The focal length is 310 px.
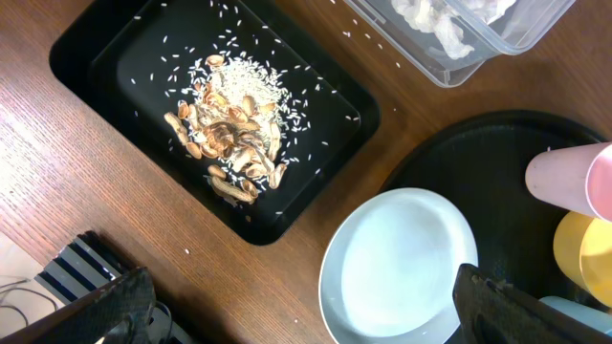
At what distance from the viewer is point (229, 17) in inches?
12.91

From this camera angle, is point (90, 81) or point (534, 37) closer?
point (534, 37)

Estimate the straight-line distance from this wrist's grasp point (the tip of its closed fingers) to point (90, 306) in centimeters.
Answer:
5.5

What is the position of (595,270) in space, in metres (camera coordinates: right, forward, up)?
(0.347, 0.370, -0.118)

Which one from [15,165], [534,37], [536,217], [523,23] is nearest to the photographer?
[534,37]

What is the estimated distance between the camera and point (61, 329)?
2.38 inches

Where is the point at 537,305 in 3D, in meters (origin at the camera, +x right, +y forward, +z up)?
(0.050, 0.067, -0.029)

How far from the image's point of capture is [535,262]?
14.52 inches

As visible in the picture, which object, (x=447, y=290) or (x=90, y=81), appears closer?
(x=90, y=81)

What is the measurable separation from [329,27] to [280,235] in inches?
9.11

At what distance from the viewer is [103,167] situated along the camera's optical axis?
1.065 feet

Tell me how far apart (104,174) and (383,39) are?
33.5 centimetres

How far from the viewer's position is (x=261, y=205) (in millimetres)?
340

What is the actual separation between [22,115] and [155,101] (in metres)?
0.134

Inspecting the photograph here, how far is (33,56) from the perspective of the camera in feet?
1.033

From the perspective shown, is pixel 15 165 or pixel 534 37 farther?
pixel 15 165

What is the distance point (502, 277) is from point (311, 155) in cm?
27.1

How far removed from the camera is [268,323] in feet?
1.140

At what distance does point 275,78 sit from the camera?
33.4 centimetres

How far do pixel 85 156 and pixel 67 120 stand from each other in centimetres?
4.1

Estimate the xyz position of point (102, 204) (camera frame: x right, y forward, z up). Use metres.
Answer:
(-0.217, 0.326, -0.034)

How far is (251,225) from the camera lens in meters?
0.339

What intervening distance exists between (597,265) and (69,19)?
0.656m

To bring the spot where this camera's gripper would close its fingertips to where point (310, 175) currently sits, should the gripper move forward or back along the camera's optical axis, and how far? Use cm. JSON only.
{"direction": "forward", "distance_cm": 24.8}

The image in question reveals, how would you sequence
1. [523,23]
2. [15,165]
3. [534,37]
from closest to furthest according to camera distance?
[534,37] < [523,23] < [15,165]

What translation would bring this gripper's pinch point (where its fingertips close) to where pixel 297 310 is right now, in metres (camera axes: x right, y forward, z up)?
(-0.010, 0.254, -0.121)

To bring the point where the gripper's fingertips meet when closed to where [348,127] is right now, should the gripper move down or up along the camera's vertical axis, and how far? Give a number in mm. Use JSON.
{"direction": "up", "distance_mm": 84}
